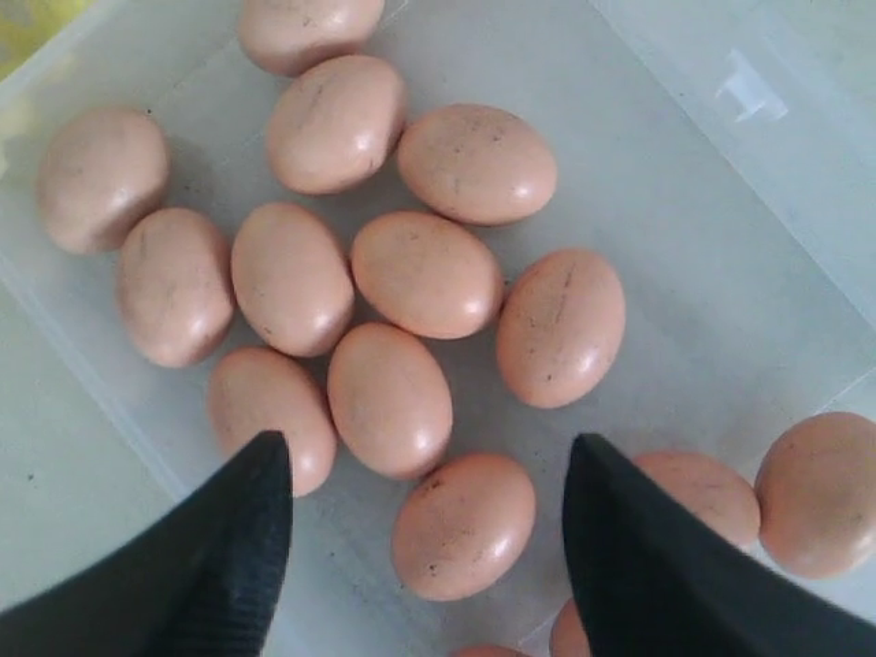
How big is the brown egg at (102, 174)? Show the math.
Actual size ≈ 5.7 cm
Endpoints: (47, 230), (154, 123)
Apparent size = √((154 − 47)² + (230 − 123)²) = 151 px
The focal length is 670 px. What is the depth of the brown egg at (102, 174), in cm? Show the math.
Distance from the camera = focal length × actual size ÷ apparent size = 670 × 5.7 ÷ 151 = 25.3 cm
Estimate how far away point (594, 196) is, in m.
0.28
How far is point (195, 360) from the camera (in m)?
0.26
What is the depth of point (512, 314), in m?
0.24
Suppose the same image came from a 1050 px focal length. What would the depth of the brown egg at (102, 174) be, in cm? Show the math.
Distance from the camera = focal length × actual size ÷ apparent size = 1050 × 5.7 ÷ 151 = 39.6 cm
